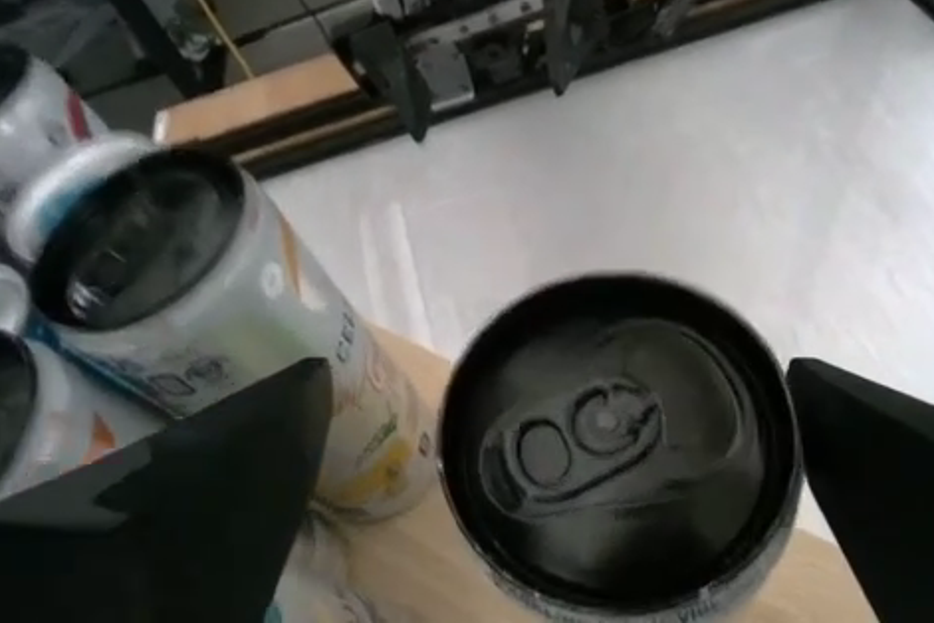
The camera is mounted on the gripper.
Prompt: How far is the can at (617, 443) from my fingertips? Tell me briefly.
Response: Measured at the fingertips, my distance to the can at (617, 443) is 1.5 cm.

